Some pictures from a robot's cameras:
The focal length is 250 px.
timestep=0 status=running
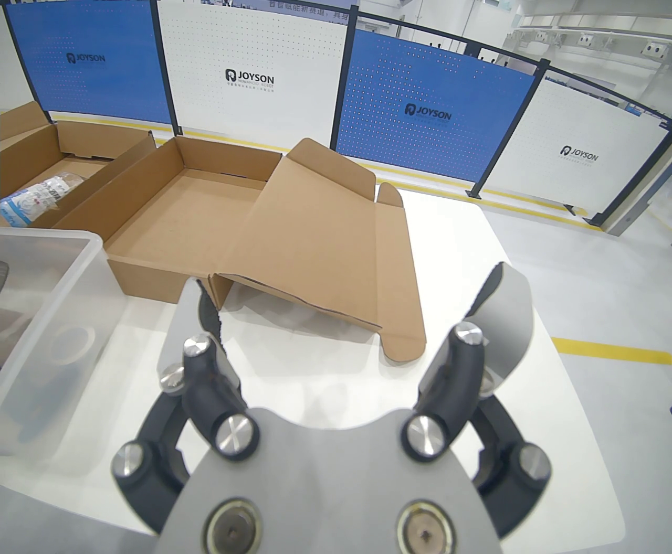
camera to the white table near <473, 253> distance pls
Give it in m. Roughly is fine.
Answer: It's roughly 0.47 m from the lens.
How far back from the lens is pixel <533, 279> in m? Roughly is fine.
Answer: It's roughly 1.63 m from the lens.
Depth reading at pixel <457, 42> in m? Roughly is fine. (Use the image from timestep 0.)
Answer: I'd say 1.82 m.
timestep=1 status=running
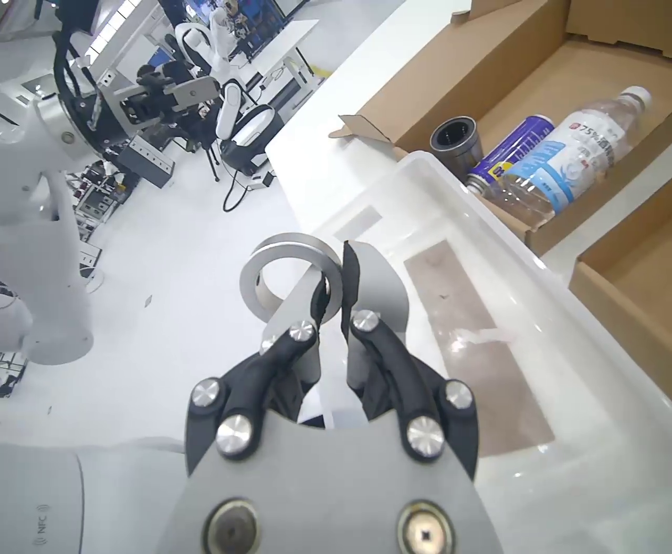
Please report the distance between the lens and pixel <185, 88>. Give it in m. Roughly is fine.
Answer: Depth: 0.25 m.
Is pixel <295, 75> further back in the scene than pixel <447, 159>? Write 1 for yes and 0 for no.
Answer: 1
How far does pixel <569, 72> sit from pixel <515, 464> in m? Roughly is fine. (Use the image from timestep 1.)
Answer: It comes to 0.45 m.
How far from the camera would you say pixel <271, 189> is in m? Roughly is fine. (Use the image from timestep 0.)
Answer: Around 0.39 m.
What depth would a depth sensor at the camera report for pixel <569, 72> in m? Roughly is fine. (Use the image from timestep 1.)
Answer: 0.29 m from the camera.
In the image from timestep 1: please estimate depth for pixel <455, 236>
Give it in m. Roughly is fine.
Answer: Pixel <455, 236> sits about 0.30 m away.
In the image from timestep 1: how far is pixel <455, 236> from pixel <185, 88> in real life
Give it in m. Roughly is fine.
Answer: Roughly 0.34 m in a straight line.
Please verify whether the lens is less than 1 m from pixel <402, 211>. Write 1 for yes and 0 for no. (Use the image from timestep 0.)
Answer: 1
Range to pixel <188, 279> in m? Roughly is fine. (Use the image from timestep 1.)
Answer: Estimated at 2.48 m.
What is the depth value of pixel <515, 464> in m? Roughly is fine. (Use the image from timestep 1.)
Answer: 0.19 m from the camera.
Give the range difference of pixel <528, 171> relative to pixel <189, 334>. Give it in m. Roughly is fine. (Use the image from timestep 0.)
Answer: The gap is 2.20 m.
